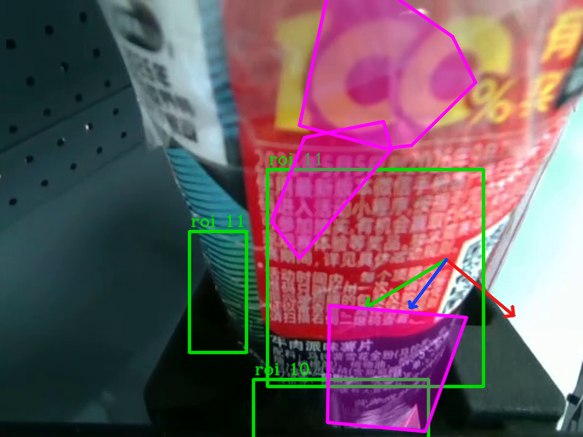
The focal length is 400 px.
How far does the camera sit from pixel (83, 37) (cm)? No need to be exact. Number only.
27

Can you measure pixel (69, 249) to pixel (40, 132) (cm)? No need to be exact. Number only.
8

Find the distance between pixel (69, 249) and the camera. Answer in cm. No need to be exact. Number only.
29

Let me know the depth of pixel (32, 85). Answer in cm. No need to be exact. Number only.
26

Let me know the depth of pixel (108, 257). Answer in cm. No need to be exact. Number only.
28

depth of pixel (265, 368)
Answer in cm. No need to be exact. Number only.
7

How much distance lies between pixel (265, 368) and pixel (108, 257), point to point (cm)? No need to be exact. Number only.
25

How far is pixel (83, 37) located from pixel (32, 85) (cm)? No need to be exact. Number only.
5

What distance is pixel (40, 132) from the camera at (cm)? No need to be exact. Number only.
28

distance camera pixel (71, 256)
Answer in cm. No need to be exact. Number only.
28

